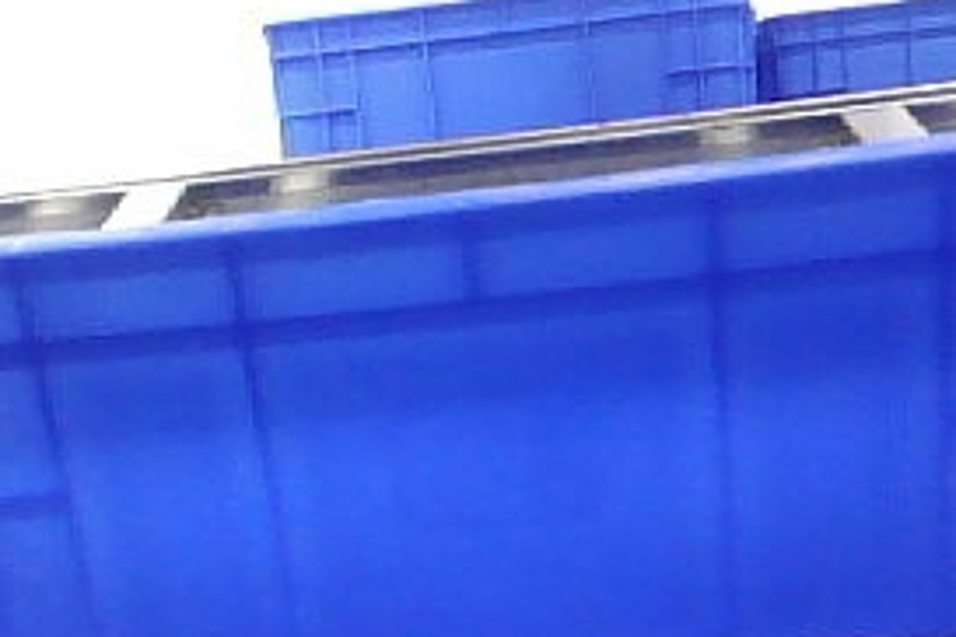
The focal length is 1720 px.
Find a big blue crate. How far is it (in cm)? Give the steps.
Position in the image: (635, 47)
Edges: (277, 92), (750, 35)
Size in the image = sqrt((750 - 277)^2 + (92 - 35)^2) = 476 px
Actual size ≈ 42.4 cm
Depth = focal length * actual size / size in the image = 1720 * 42.4 / 476 = 153.2 cm
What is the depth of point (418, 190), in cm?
117.8
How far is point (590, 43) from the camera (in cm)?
153.6
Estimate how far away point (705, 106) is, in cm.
154.2
